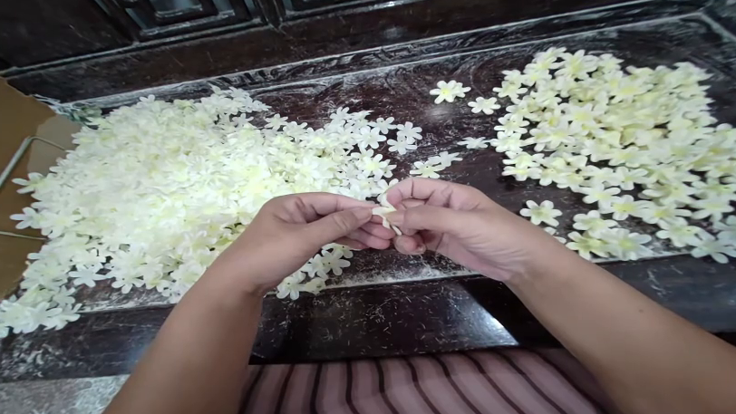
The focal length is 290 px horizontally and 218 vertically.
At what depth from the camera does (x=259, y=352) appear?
0.798 feet

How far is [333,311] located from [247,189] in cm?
17.2

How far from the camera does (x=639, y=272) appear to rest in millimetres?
257

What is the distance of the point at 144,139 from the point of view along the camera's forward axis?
304 millimetres

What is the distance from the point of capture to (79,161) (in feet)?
0.974

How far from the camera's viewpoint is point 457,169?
1.039ft

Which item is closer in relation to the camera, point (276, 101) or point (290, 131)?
point (290, 131)

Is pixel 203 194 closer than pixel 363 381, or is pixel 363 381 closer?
pixel 363 381

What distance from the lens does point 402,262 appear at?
10.84 inches

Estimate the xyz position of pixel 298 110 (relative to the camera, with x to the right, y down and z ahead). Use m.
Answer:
(-0.093, -0.171, 0.372)

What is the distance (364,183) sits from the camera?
0.982ft

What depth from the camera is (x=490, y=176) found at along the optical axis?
311mm

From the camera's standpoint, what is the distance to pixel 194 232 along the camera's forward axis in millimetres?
250

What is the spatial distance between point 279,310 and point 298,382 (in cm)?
7.4

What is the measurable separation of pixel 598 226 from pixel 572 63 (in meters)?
0.258

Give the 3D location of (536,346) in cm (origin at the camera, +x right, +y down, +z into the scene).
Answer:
(13.0, 14.4, 23.6)

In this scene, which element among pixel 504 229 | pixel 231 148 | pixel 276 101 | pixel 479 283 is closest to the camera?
pixel 504 229

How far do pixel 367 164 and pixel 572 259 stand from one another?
20.9 cm

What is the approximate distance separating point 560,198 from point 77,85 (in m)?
0.672

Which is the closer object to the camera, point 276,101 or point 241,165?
point 241,165

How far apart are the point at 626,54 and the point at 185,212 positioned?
1.800ft

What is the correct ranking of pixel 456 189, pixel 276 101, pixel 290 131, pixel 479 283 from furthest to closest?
1. pixel 276 101
2. pixel 290 131
3. pixel 479 283
4. pixel 456 189

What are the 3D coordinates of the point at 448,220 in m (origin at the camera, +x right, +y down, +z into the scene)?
(0.045, 0.010, 0.167)
